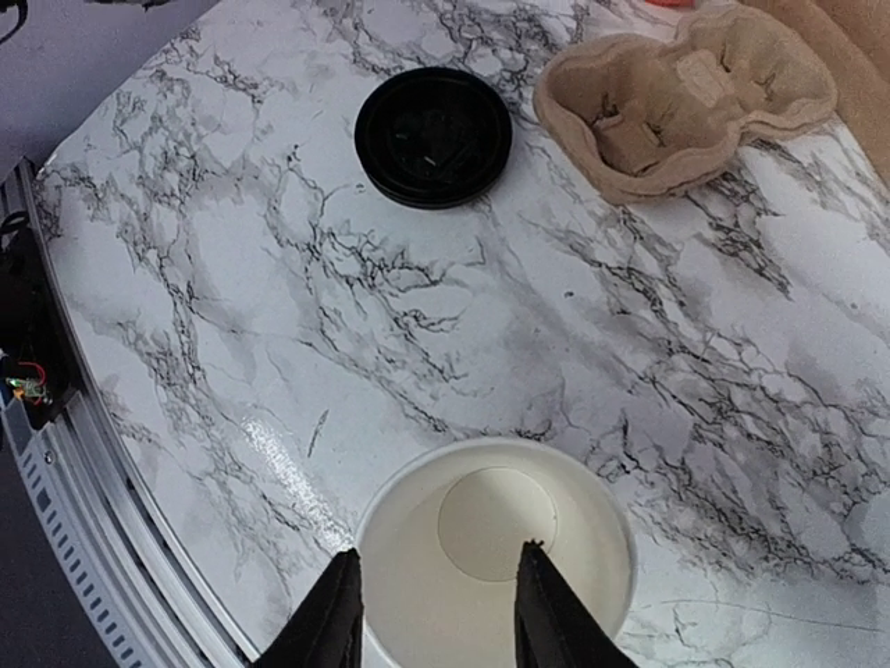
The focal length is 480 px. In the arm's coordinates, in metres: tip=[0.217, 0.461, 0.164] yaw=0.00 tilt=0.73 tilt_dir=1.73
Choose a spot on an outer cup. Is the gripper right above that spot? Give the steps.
Outer cup: at (447, 528)
Going straight down, the gripper lands at: (477, 505)
Offset right in the image ~ -0.016 m
Offset up in the image ~ -0.011 m
Image right, in the arm's axes = (cos(yaw), sin(yaw)) = (cos(0.00), sin(0.00)) = (1.000, 0.000)
Image up, in the arm's axes = (-sin(yaw), cos(yaw)) = (0.000, 1.000)
Move = offset right * image right + offset up * image up = -0.016 * (1.000, 0.000) + (-0.011) * (0.000, 1.000) = (-0.016, -0.011) m
Goal = tip + move = (0.217, 0.461) + (-0.016, -0.011) = (0.201, 0.450) m
Distance to move = sqrt((-0.016)**2 + (-0.011)**2) = 0.019 m
Lined up (within 0.02 m)? 0.019 < 0.02, so yes
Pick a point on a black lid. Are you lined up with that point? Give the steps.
Black lid: at (434, 131)
Going straight down, the gripper lands at: (477, 505)
Offset right in the image ~ -0.016 m
Offset up in the image ~ 0.214 m
Image right, in the arm's axes = (cos(yaw), sin(yaw)) = (cos(0.00), sin(0.00)) = (1.000, 0.000)
Image up, in the arm's axes = (-sin(yaw), cos(yaw)) = (0.000, 1.000)
Move = offset right * image right + offset up * image up = -0.016 * (1.000, 0.000) + 0.214 * (0.000, 1.000) = (-0.016, 0.214) m
Goal = tip + move = (0.217, 0.461) + (-0.016, 0.214) = (0.201, 0.675) m
Distance to move = sqrt((-0.016)**2 + 0.214**2) = 0.215 m
Lined up (within 0.02 m)? 0.215 >= 0.02, so no
